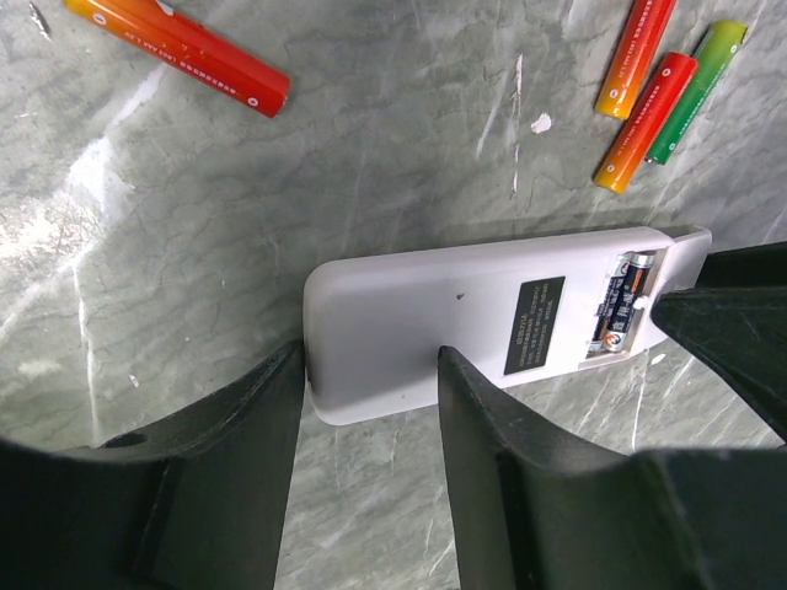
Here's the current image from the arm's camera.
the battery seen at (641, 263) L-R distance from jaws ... Right 3.7 inches.
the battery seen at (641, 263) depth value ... 6.6 inches.
